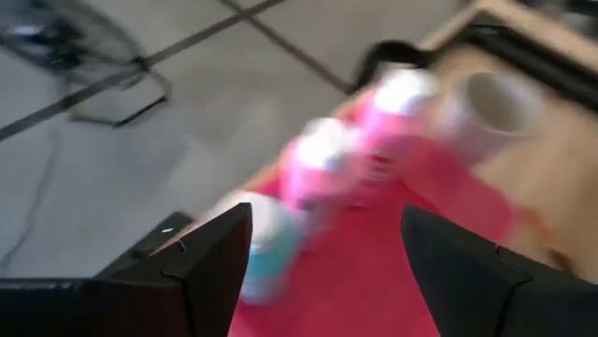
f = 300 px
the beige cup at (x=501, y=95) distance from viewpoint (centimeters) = 30.7
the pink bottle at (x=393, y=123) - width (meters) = 0.048
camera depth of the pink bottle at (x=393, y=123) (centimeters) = 21.9
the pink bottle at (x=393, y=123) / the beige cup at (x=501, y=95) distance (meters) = 0.170
